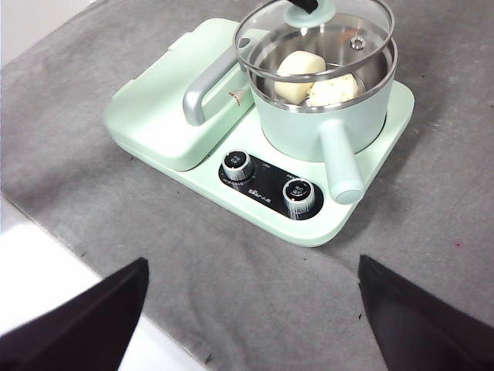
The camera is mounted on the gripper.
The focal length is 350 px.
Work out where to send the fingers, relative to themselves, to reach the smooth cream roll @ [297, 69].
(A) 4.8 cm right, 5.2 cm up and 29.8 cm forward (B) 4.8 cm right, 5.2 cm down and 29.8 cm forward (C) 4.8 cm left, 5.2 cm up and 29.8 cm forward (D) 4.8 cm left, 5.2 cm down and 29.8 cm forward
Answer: A
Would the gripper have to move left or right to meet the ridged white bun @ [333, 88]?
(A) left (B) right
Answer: B
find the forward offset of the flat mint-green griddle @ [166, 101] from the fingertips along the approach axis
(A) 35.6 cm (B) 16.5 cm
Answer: A
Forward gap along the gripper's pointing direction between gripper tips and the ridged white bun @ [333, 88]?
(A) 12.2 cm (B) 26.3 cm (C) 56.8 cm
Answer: B
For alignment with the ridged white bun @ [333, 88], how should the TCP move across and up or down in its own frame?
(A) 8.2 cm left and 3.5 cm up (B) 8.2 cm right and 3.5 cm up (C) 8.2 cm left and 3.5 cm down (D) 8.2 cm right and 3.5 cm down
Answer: B
